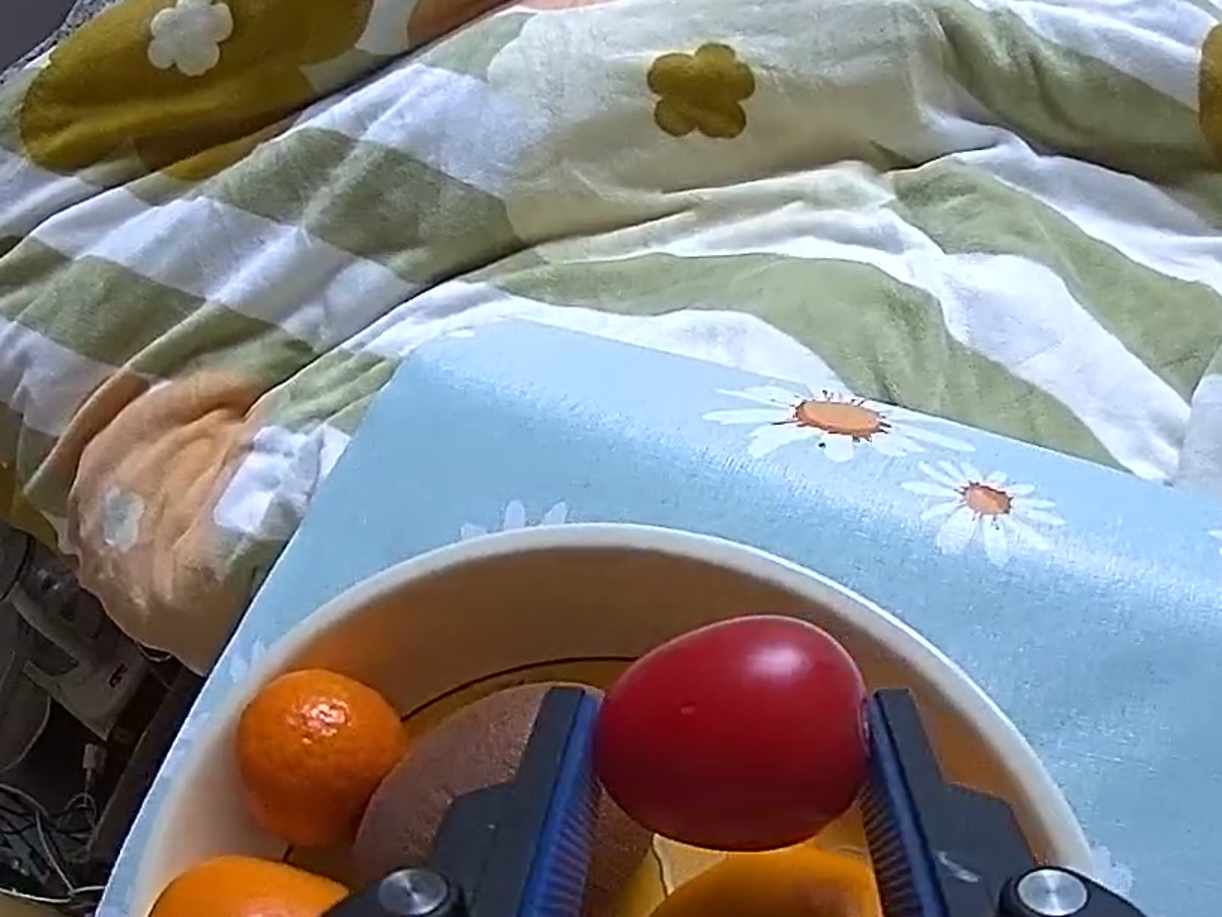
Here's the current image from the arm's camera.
How wide should I open the fingers to get around the red tomato at (731,737)? 1.3 inches, roughly.
How far does the bowl lie from the point of view of this shot? Roughly 7.2 inches from the viewpoint.
What's the camera depth reading for the striped quilt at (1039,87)? I'd estimate 18.8 inches.
Please determine how far apart the bowl at (565,602) and the red tomato at (731,737) are. The distance is about 3.3 inches.
